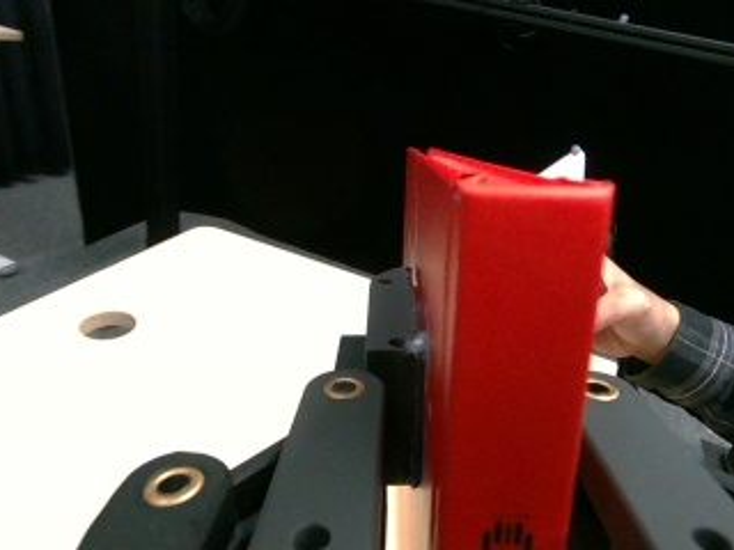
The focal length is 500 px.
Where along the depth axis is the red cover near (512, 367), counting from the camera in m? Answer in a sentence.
In this image, the depth of the red cover near (512, 367) is roughly 0.05 m.
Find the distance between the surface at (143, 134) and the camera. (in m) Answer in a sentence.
The surface at (143, 134) has a depth from the camera of 1.63 m.
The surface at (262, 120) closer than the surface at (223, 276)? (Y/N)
N
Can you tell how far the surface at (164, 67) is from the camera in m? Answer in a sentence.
The scene depth at the surface at (164, 67) is 1.56 m.
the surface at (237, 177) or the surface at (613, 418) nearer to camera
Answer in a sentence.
Of the surface at (237, 177) and the surface at (613, 418), the one in front from the camera's view is the surface at (613, 418).
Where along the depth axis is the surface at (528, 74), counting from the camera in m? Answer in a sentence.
From where the picture was taken, the surface at (528, 74) is about 1.22 m away.
